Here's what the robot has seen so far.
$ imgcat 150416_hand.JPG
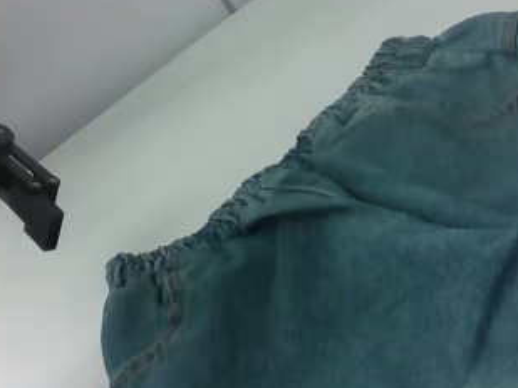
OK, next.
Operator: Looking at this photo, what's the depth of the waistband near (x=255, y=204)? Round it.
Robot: 23 inches
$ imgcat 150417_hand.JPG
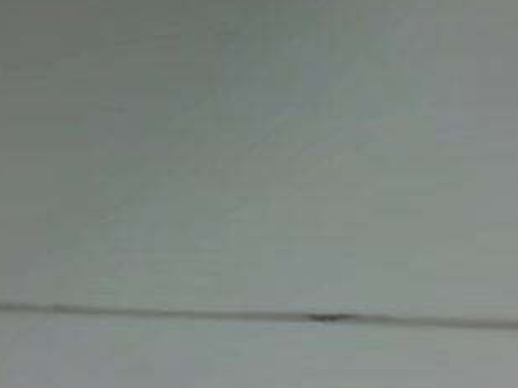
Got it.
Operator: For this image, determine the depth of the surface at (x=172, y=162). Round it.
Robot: 20 inches
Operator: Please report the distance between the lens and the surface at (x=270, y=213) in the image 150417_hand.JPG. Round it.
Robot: 18 inches
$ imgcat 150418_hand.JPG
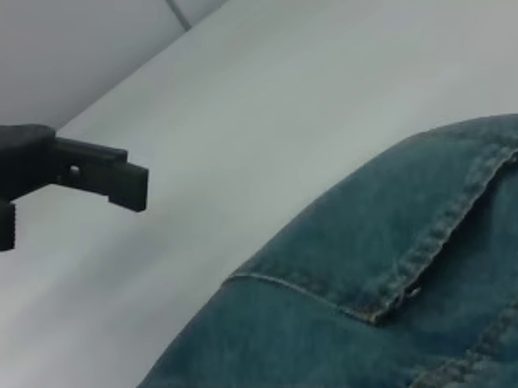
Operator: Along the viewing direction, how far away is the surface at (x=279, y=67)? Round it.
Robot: 30 inches
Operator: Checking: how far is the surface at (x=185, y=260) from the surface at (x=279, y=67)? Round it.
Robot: 9 inches
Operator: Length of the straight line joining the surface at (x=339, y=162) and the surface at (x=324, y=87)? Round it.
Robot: 4 inches
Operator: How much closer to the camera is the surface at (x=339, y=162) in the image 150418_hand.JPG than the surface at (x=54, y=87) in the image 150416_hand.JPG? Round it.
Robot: 14 inches
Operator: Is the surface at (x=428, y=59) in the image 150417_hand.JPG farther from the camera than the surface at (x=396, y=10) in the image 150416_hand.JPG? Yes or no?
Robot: No
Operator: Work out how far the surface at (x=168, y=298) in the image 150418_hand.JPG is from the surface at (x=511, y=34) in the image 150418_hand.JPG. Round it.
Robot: 10 inches
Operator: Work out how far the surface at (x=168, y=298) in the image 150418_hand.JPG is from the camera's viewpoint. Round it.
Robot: 23 inches
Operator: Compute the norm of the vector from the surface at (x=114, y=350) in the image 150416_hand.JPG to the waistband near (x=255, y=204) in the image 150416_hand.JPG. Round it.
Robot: 5 inches
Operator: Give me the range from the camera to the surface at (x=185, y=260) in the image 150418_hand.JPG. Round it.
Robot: 24 inches
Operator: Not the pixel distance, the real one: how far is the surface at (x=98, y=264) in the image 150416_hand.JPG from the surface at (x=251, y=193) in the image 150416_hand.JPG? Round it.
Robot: 6 inches
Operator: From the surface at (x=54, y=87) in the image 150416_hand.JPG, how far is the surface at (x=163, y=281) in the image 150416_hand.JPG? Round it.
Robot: 16 inches
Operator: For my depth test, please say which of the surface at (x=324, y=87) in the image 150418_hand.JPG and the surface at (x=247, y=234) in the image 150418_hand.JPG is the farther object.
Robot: The surface at (x=324, y=87) in the image 150418_hand.JPG
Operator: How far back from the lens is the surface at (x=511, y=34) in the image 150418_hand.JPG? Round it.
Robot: 24 inches
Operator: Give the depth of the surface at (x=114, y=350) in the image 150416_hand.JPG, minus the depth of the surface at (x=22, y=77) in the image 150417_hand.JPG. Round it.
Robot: -4 inches
